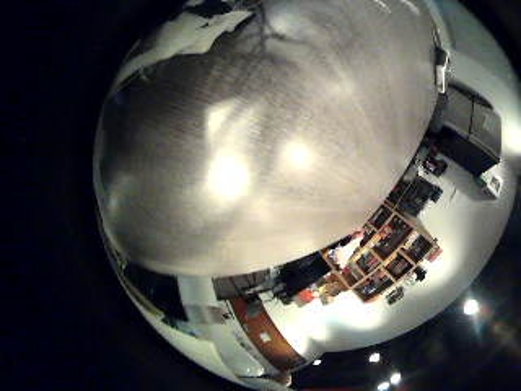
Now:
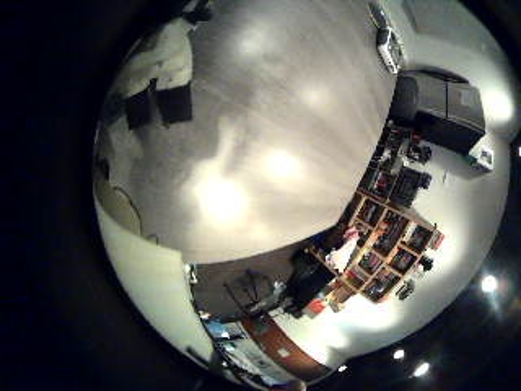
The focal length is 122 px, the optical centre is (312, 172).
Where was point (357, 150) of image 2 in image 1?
[402, 162]
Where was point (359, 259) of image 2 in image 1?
[357, 258]
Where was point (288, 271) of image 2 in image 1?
hidden
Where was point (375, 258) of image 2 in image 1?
[373, 259]
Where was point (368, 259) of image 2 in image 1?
[366, 259]
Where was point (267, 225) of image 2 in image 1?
[323, 232]
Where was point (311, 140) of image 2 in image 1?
[385, 153]
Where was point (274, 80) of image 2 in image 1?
[385, 87]
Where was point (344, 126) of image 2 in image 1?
[404, 140]
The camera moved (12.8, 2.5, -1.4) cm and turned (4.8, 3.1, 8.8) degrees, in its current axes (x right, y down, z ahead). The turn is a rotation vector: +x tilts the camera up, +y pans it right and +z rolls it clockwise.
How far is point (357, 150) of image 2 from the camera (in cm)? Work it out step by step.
Same point in image 1: (402, 162)
Lens distortion: too large to triangulate
Depth by eye ≈ 38.2 cm
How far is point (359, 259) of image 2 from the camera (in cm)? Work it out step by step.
Same point in image 1: (357, 258)
Lens distortion: too large to triangulate
Depth by eye ≈ 158.7 cm
